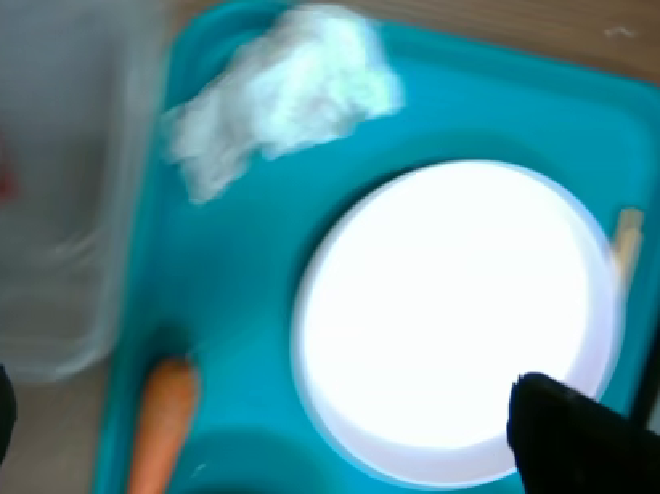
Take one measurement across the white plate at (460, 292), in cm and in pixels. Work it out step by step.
True size ~ 19.4 cm
Edges: (325, 435), (582, 207)
Size in pixels = sqrt((582 - 325)**2 + (435 - 207)**2) = 344 px
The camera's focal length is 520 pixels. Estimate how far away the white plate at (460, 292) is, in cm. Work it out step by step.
Depth = focal length * true size / size in pixels = 520 * 19.4 / 344 = 29.3 cm
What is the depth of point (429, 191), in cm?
28.5
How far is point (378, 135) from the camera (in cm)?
28.7
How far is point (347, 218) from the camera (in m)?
0.284
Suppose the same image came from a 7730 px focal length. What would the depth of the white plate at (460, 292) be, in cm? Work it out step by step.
Depth = focal length * true size / size in pixels = 7730 * 19.4 / 344 = 435.9 cm
